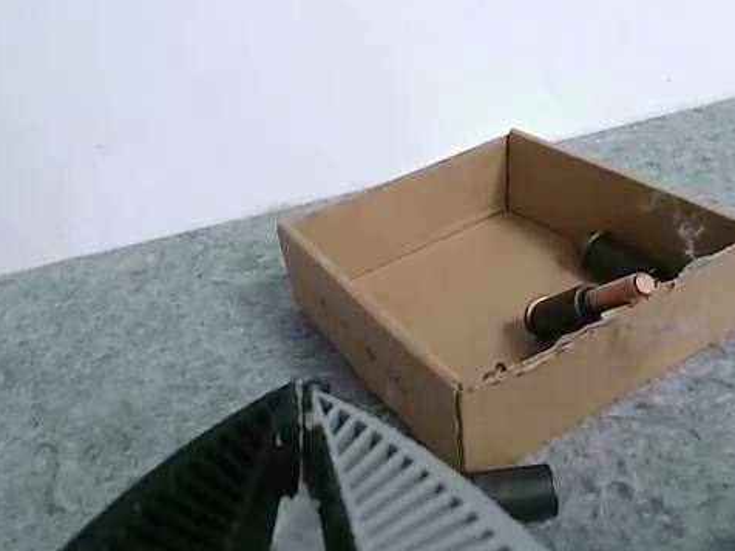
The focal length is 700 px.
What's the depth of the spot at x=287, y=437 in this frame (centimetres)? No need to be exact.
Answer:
11 centimetres, roughly.
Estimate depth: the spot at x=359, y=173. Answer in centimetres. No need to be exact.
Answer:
I'd say 48 centimetres.
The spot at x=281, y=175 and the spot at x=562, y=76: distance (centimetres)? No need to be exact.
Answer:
About 20 centimetres, straight-line.
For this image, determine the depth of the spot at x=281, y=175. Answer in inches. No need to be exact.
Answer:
The camera is 18 inches from the spot at x=281, y=175.
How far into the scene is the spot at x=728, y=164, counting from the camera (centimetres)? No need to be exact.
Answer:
43 centimetres, roughly.
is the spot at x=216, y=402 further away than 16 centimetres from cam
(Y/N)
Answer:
Y
